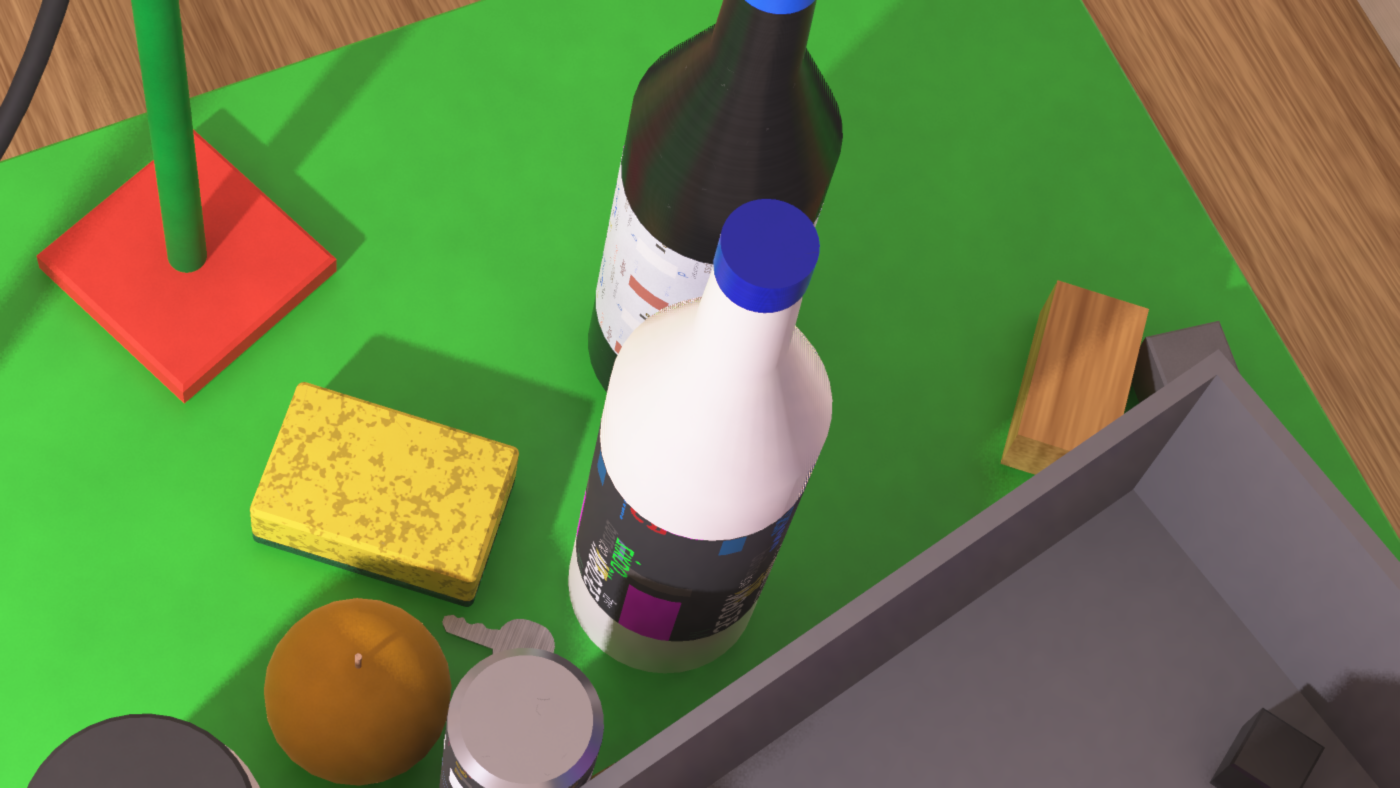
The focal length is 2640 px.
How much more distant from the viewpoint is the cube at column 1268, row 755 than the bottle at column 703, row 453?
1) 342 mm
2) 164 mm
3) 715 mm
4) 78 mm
2

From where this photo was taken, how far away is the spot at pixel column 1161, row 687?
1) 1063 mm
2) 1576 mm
1

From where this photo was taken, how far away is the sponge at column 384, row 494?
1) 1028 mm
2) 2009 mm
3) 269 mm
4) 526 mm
1

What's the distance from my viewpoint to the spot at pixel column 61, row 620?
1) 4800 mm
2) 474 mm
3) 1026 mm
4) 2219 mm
3

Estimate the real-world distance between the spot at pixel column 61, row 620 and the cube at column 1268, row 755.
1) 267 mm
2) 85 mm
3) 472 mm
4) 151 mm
3

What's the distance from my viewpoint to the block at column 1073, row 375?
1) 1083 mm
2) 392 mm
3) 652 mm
1

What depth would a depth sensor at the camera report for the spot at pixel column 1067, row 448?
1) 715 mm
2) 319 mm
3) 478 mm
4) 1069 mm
4

